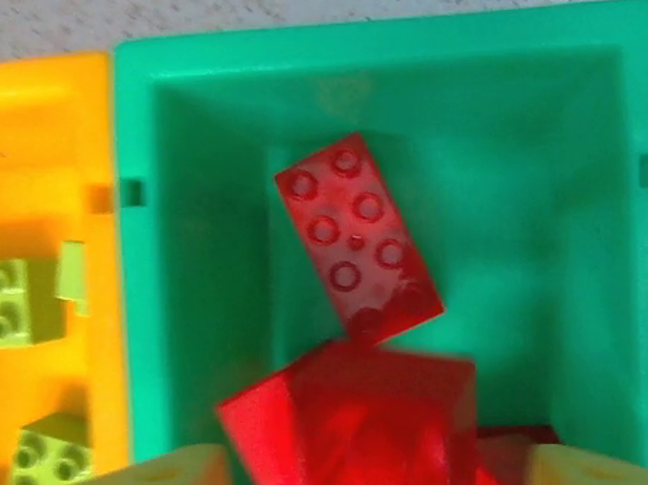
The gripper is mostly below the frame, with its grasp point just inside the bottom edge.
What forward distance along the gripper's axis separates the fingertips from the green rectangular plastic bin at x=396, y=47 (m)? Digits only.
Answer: 0.06
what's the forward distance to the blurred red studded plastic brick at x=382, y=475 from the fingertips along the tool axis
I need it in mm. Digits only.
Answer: 12
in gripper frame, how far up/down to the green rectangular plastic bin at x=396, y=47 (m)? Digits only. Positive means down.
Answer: -0.06
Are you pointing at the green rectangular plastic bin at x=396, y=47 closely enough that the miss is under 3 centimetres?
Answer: Nope
